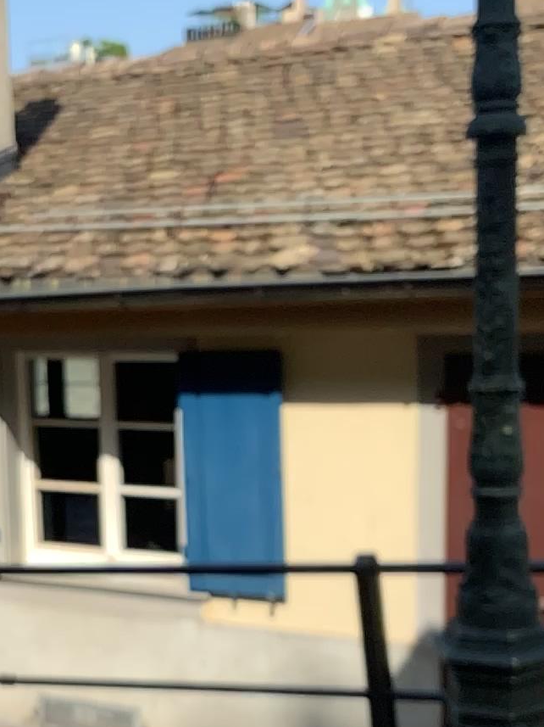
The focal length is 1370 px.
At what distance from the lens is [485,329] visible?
2.83 m

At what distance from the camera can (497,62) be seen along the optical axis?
9.25 ft

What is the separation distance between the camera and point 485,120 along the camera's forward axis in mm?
2782

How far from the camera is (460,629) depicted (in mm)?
2796

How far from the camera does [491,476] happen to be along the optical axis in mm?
2798
